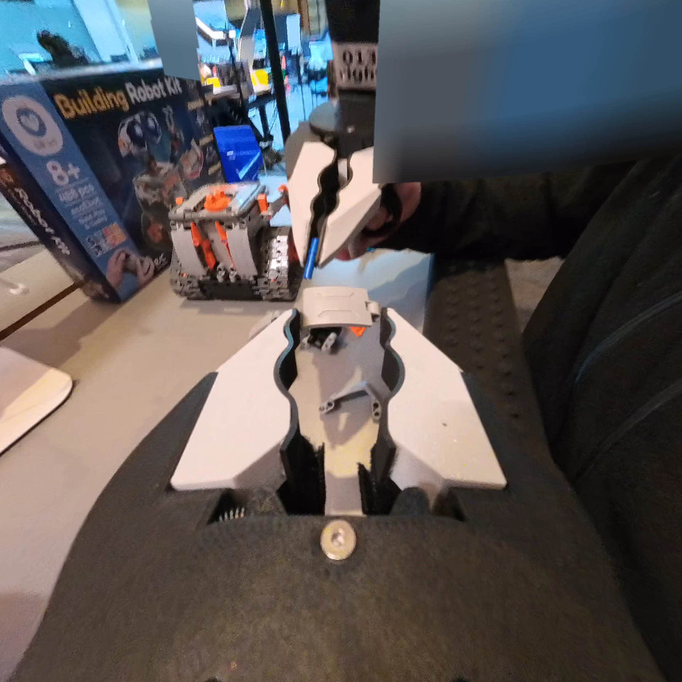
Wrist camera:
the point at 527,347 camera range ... 297 millimetres
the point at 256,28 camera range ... 2840 millimetres
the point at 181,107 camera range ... 428 millimetres
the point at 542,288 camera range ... 672 millimetres
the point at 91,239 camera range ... 341 millimetres
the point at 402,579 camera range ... 45 millimetres
